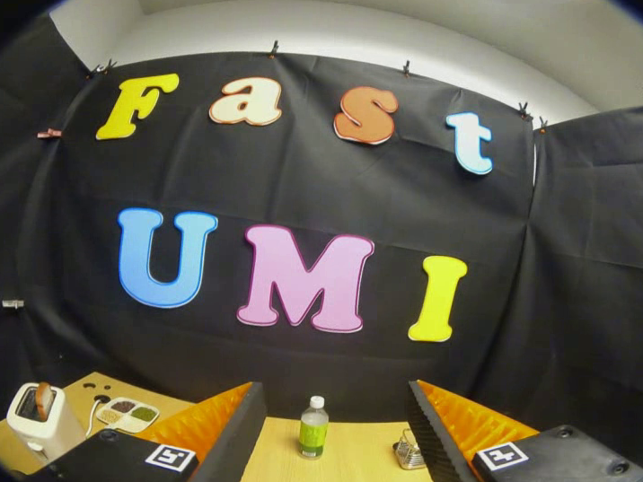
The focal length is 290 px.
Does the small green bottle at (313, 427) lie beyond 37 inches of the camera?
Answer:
No
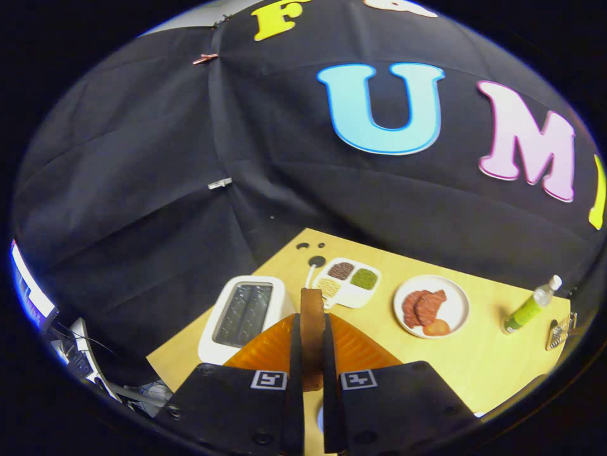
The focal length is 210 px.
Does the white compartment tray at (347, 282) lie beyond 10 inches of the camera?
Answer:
Yes
